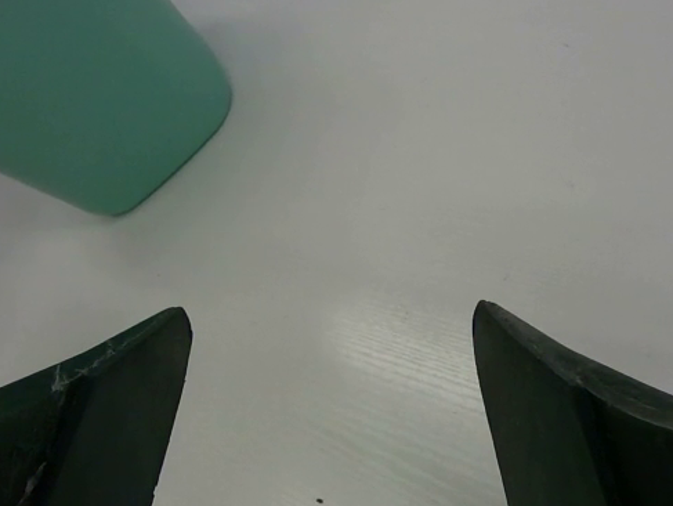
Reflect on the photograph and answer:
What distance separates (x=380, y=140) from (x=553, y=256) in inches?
6.03

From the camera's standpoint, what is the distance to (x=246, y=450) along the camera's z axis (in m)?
0.35

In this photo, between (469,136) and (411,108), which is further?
(411,108)

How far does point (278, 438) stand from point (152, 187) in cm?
25.8

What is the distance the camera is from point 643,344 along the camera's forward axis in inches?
10.57

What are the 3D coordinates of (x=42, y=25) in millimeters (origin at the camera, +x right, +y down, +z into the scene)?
(-190, -146, 351)

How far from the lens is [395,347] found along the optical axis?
32.8 centimetres

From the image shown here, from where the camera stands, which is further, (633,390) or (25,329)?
(25,329)

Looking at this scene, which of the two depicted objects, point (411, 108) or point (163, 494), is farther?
point (411, 108)

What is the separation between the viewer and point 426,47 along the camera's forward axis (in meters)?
0.41

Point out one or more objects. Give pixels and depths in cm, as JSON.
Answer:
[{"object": "bin", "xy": [50, 57], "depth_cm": 36.6}]

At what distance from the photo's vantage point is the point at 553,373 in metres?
0.09

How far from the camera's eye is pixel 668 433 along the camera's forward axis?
0.06m

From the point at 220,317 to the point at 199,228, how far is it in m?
0.09

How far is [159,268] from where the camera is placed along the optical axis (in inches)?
17.66

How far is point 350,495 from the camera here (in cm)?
30.6

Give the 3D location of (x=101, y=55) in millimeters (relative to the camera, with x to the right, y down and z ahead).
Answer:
(-166, -139, 385)

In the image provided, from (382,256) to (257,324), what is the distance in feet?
0.33
